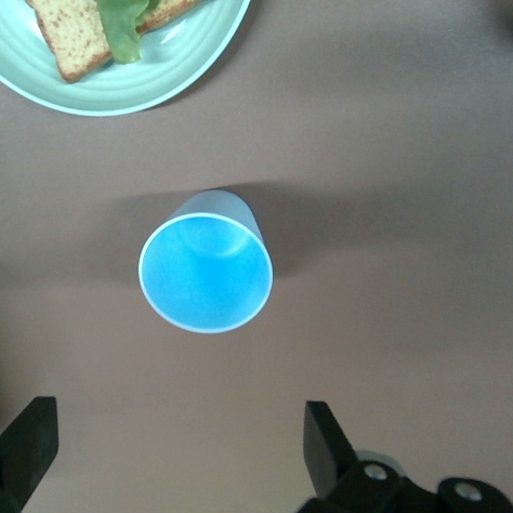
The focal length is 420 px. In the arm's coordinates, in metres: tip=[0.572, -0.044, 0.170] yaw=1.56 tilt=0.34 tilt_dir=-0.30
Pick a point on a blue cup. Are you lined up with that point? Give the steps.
Blue cup: at (206, 264)
Where the gripper would land: (216, 253)
Error right in the picture ~ -0.008 m
Error up in the picture ~ -0.005 m
Picture right, in the arm's axes = (cos(yaw), sin(yaw)) = (cos(1.56), sin(1.56)) = (0.011, 1.000)
Picture up, in the arm's axes = (-sin(yaw), cos(yaw)) = (-1.000, 0.011)
Move = error right * picture right + error up * picture up = -0.008 * (0.011, 1.000) + (-0.005) * (-1.000, 0.011) = (0.005, -0.008) m
New position = tip + move = (0.572, -0.044) + (0.005, -0.008) = (0.577, -0.052) m
Length of the move = sqrt(0.005**2 + (-0.008)**2) = 0.009 m
Lined up (within 0.02 m)? 0.009 < 0.02, so yes
